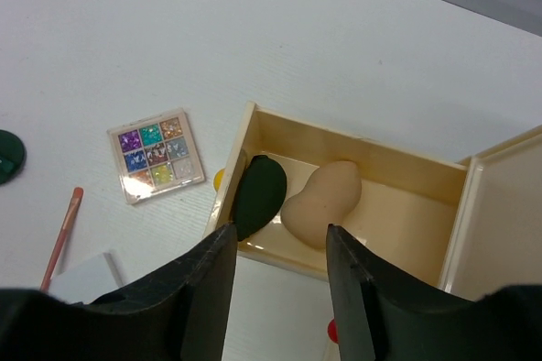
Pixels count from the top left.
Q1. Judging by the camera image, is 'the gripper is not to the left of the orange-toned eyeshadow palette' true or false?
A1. true

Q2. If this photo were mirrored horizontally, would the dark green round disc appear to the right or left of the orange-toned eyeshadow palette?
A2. right

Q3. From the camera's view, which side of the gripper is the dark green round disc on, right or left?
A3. left

